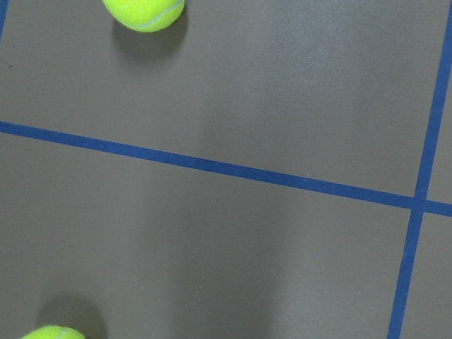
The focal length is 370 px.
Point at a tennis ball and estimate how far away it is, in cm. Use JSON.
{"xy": [146, 10], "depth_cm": 28.2}
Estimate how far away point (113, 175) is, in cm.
33.2
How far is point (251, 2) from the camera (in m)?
0.325
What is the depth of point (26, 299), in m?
0.337
